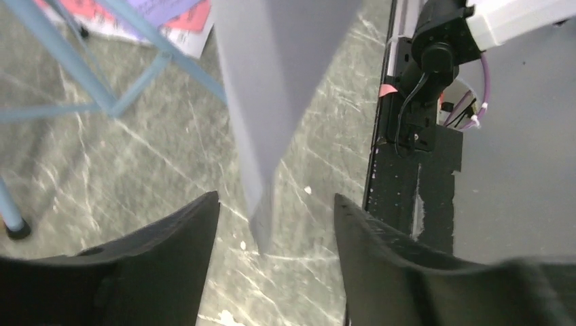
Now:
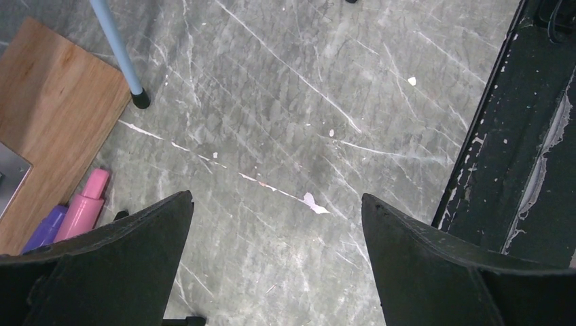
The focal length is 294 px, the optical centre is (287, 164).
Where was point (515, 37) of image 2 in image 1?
[376, 151]
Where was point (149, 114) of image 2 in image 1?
[29, 245]
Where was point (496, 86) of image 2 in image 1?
[371, 190]
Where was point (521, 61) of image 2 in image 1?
[384, 169]
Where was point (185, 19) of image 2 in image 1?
[81, 138]
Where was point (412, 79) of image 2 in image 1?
[308, 189]
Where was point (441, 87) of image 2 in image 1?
[331, 193]
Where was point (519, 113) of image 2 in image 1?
[392, 210]
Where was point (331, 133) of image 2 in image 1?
[242, 245]
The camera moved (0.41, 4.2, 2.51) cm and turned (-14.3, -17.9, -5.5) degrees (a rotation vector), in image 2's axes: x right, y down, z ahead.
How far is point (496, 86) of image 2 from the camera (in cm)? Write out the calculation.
Same point in image 1: (371, 190)
Lens distortion: small
Without the rotation = (371, 190) rotated by (14.3, 17.9, 5.5) degrees = (486, 128)
Shift in y = 128 - 86 = 42 px
Pixels from centre = 128 - 164 = -36 px
Depth = (focal length × move down - pixels from centre × move ahead) / shift = (294 × 4.2 - (-36) × 2.51) / 42 = (1234.8 - (-90.36)) / 42 = 1325.16 / 42 = 31.6 cm
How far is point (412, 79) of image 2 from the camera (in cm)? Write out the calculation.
Same point in image 1: (308, 189)
Lens distortion: small
Without the rotation = (308, 189) rotated by (14.3, 17.9, 5.5) degrees = (408, 121)
Shift in y = 121 - 79 = 42 px
Pixels from centre = 121 - 164 = -43 px
Depth = (focal length × move down - pixels from centre × move ahead) / shift = (294 × 4.2 - (-43) × 2.51) / 42 = (1234.8 - (-107.93)) / 42 = 1342.73 / 42 = 32.0 cm
